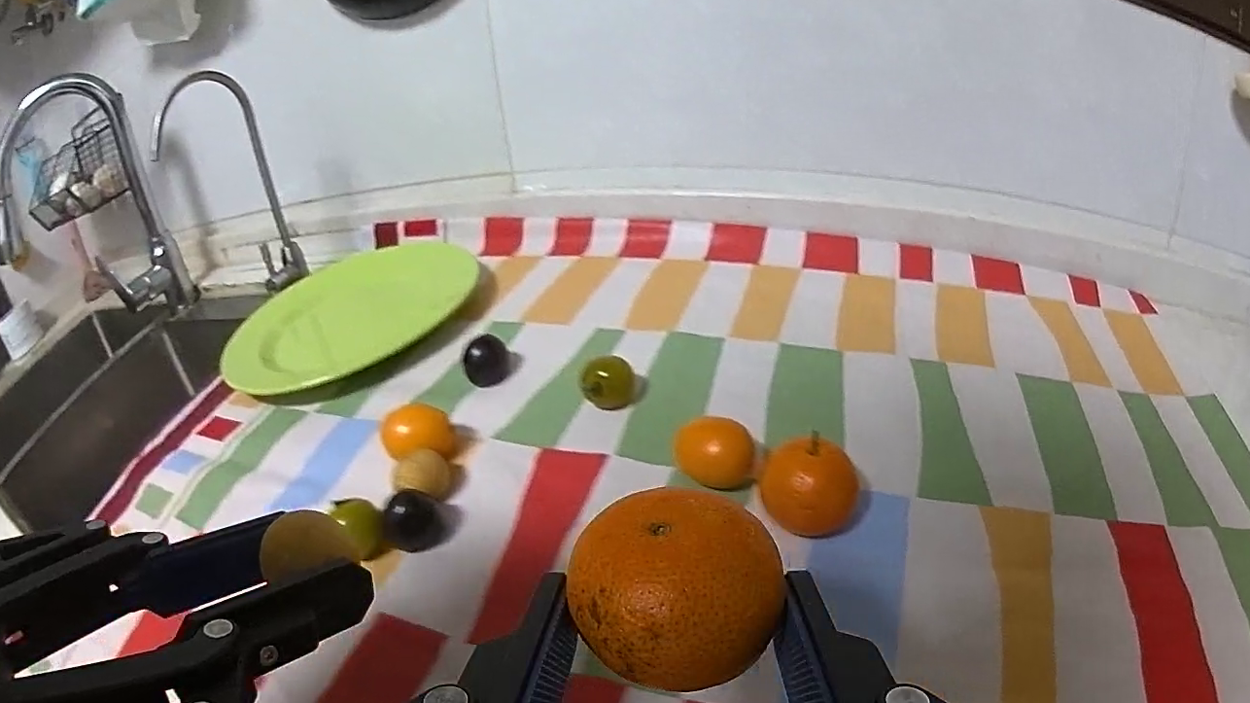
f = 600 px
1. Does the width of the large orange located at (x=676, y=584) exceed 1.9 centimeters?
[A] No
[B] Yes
[B]
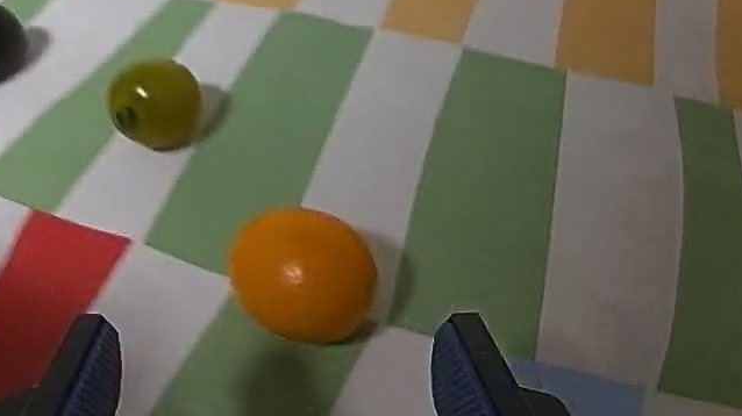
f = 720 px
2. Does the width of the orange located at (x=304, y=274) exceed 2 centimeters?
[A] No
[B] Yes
[B]
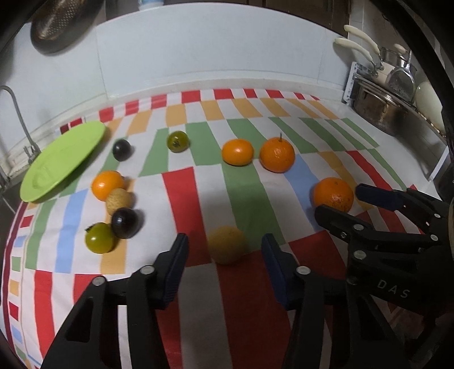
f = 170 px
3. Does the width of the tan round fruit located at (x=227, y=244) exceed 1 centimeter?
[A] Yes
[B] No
[A]
